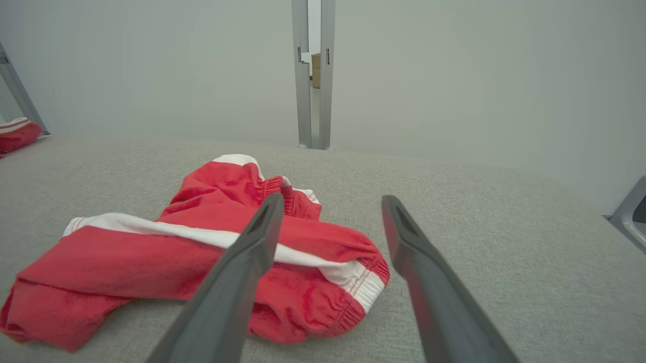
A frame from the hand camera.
Report the depth value at the spot at (412, 26).
approximately 55.5cm
what is distance of the spot at (579, 305) to the camera
approximately 19.3cm
Can you tell me whether the spot at (522, 228) or the spot at (542, 288) is closer to the camera?
the spot at (542, 288)
i need the depth for the spot at (545, 238)
approximately 25.8cm
What's the camera depth reading for the spot at (155, 182)?
approximately 32.0cm
the depth at the spot at (140, 244)?
approximately 17.3cm
